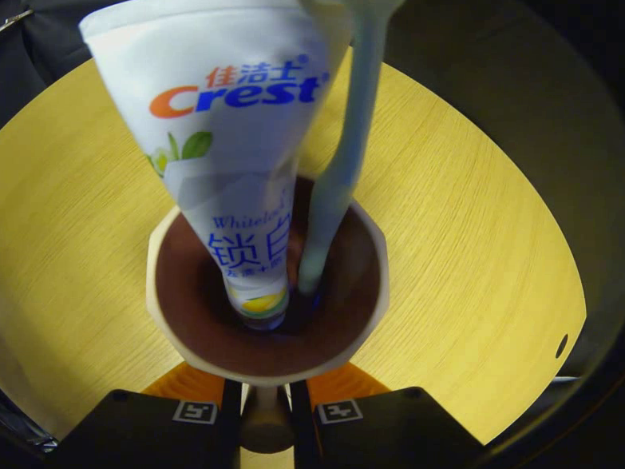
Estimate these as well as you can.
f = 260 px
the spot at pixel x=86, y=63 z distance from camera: 20 cm
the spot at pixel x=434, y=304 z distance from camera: 21 cm
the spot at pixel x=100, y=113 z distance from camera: 19 cm
